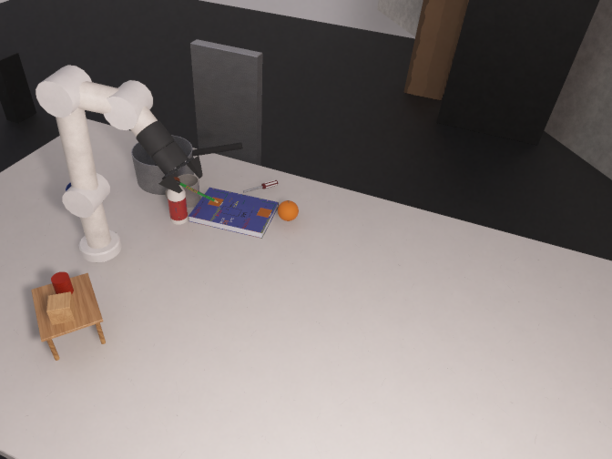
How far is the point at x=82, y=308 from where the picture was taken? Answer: 1.12 meters.
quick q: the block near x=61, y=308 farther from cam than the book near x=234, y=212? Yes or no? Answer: No.
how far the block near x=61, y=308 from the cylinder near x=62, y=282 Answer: 0.08 meters.
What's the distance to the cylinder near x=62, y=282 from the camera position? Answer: 1.11 meters.
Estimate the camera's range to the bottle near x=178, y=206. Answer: 1.47 meters.
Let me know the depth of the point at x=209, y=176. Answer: 1.73 meters.
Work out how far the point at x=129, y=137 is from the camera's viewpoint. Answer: 1.89 meters.
